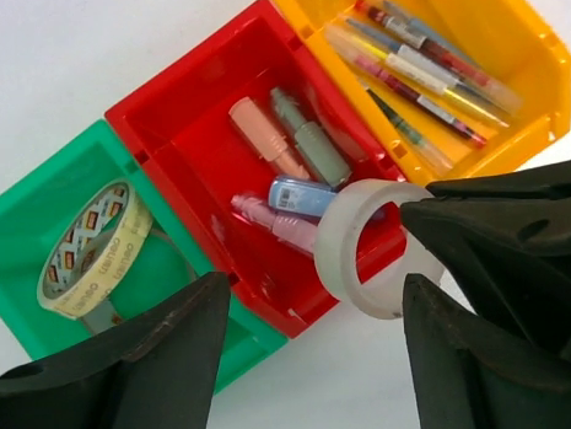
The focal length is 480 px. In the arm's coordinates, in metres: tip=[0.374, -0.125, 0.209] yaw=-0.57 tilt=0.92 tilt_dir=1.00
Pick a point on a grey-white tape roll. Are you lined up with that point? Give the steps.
Grey-white tape roll: pixel (341, 225)
Spot straight below the gripper: (316, 276)
Error right in the picture ≈ 0.009 m
Error up in the picture ≈ 0.018 m
Picture right, in the arm's axes = (cos(yaw), sin(yaw)) = (cos(-0.57), sin(-0.57)) = (0.842, -0.540)
Picture up, in the arm's axes = (-sin(yaw), cos(yaw)) = (0.540, 0.842)
Move = error right × picture right + error up × picture up = 0.009 × (0.842, -0.540) + 0.018 × (0.540, 0.842) = (0.017, 0.010) m
Target = tip + move = (0.374, -0.125) + (0.017, 0.010) = (0.391, -0.115) m
Distance to move = √(0.017² + 0.010²) = 0.01972 m
Lined up (within 0.02 m)? 0.01972 < 0.02, so yes
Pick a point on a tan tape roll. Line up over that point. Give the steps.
Tan tape roll: pixel (68, 293)
Spot straight below the gripper: (316, 276)
Error right in the picture ≈ -0.148 m
Error up in the picture ≈ -0.016 m
Picture right, in the arm's axes = (cos(yaw), sin(yaw)) = (cos(-0.57), sin(-0.57)) = (0.842, -0.540)
Picture up, in the arm's axes = (-sin(yaw), cos(yaw)) = (0.540, 0.842)
Move = error right × picture right + error up × picture up = -0.148 × (0.842, -0.540) + (-0.016) × (0.540, 0.842) = (-0.133, 0.066) m
Target = tip + move = (0.374, -0.125) + (-0.133, 0.066) = (0.241, -0.059) m
Distance to move = √((-0.133)² + 0.066²) = 0.148 m
Lined up to begin with (within 0.02 m)? 0.148 ≥ 0.02, so no
